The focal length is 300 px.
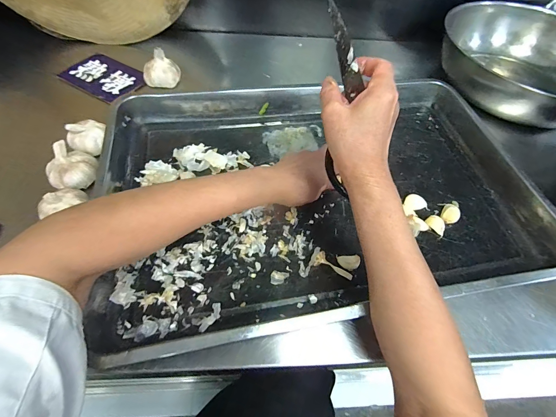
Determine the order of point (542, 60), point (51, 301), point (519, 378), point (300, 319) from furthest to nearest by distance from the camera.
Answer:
point (519, 378), point (542, 60), point (300, 319), point (51, 301)

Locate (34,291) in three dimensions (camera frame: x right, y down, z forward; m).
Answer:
(-0.169, 0.058, 0.216)

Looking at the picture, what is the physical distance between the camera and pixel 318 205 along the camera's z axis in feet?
1.418

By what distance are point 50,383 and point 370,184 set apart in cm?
27.2

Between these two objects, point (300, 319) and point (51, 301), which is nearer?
point (51, 301)

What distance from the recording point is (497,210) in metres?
0.432

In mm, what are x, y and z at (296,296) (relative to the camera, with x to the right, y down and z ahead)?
(23, 104, 360)

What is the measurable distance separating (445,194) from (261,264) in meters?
0.301

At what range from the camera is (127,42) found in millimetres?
610

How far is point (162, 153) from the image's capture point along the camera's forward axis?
0.461 m

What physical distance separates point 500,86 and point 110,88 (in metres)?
0.696

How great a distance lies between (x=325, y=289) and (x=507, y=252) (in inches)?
10.01

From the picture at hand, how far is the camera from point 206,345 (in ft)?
0.949

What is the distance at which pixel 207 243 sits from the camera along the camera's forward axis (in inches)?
15.39

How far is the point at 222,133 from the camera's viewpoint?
1.641 feet

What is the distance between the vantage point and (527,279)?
0.330m

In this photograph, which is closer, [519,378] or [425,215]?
[425,215]

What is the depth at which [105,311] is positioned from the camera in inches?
12.95

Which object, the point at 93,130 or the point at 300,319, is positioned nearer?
the point at 300,319

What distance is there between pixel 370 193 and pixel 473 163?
1.083 feet

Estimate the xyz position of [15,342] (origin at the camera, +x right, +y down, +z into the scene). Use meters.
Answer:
(-0.161, 0.082, 0.192)

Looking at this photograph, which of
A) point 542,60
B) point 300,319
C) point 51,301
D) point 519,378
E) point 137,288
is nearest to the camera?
point 51,301
